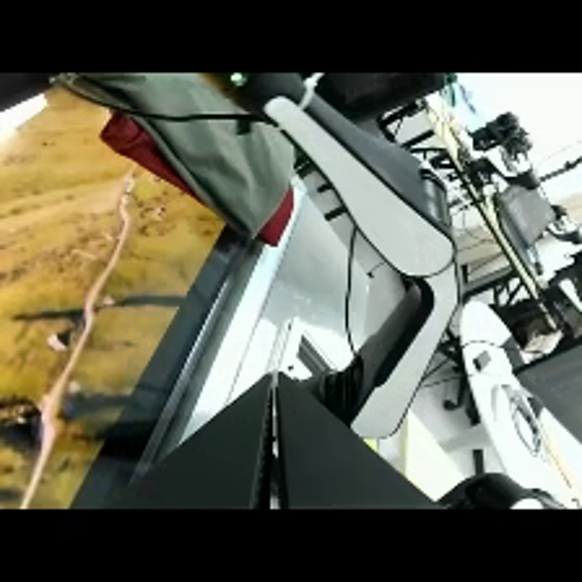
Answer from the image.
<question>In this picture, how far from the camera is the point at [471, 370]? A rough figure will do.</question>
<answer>1593 mm</answer>
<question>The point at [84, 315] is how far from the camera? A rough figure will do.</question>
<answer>608 mm</answer>
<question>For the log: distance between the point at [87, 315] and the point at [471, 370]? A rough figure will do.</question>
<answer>1211 mm</answer>
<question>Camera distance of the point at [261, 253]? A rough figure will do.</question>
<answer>958 mm</answer>
